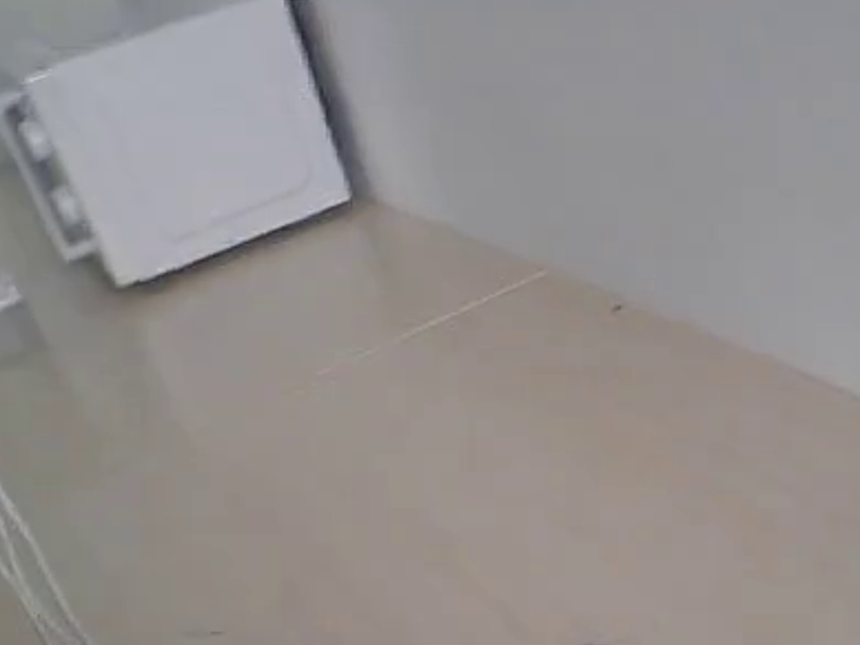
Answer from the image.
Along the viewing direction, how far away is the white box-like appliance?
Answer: 1.23m
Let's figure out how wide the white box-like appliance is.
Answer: 0.30m
